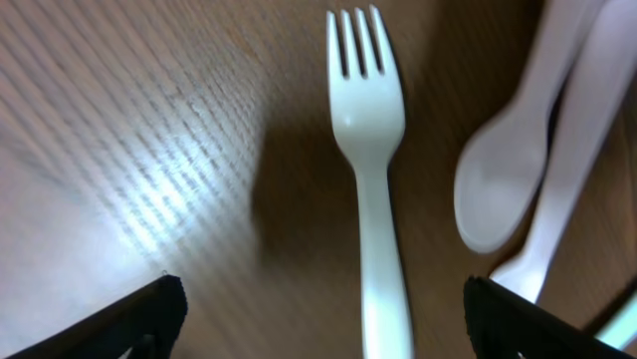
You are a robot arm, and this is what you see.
- How should I move — left/right, up/down — so the gripper aims at the white spoon at (x=503, y=158)?
A: left 7.5 cm; down 2.3 cm
B: right 7.5 cm; up 2.3 cm
C: left 7.5 cm; up 2.3 cm
D: right 7.5 cm; down 2.3 cm
- B
- The white fork at (x=365, y=96) — how much sideways and how much up or down to line up?
A: right 1.7 cm; down 4.8 cm
B: right 1.7 cm; up 4.8 cm
- B
- How far forward must the end effector still travel before its fingertips draw even with the white spoon at (x=503, y=158)?
A: 1.6 cm
B: 2.8 cm
C: 8.7 cm
D: 5.0 cm
- D
